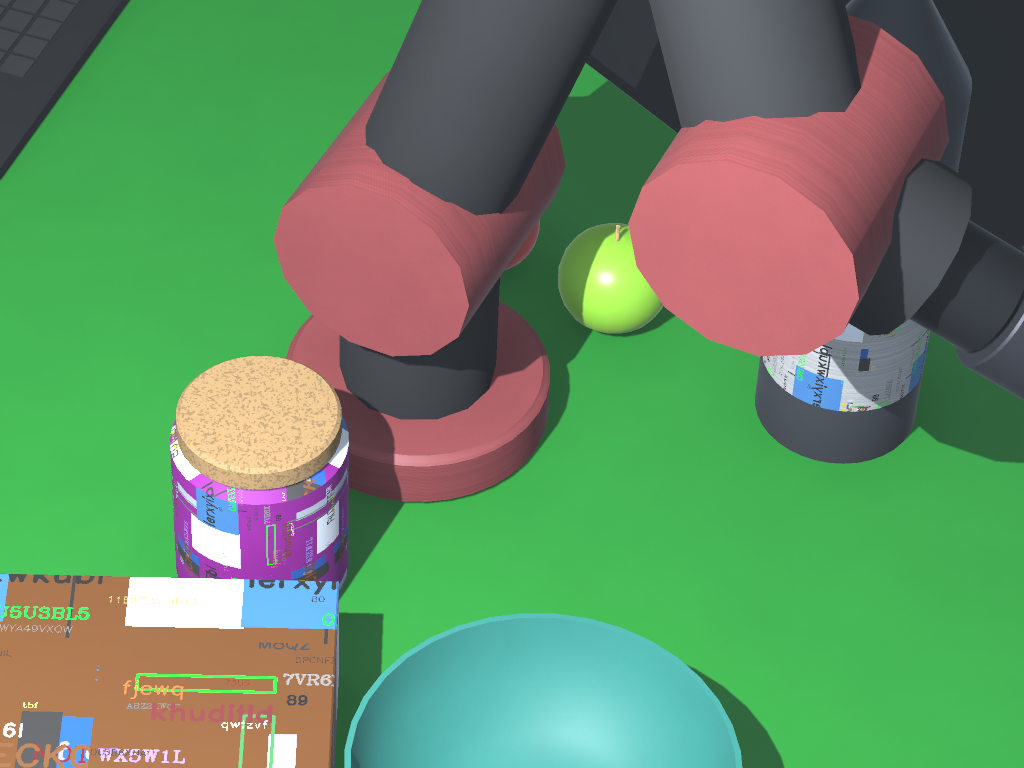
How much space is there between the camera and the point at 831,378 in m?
1.76

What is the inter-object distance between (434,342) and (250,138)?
33.2 cm

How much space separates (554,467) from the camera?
1.79 metres

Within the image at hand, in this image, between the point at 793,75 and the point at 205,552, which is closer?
the point at 793,75

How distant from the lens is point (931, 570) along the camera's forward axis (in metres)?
1.75

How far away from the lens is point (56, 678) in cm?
158.1

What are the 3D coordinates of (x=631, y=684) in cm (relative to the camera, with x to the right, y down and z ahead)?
(5.8, 14.7, 163.7)

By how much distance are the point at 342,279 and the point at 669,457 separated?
225mm

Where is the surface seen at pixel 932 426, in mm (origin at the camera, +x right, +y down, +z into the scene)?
(229, 23, 1822)

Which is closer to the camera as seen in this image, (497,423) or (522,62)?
(522,62)

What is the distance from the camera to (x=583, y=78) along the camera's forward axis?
6.628 ft

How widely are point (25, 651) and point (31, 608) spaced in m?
0.03

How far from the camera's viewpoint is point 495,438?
175.5cm

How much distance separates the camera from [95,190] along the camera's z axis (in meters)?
1.93

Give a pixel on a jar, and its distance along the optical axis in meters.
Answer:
(260,474), 1.619 meters

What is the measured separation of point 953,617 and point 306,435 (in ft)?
1.16

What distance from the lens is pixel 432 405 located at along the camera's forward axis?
175.5cm

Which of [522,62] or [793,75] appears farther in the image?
[522,62]
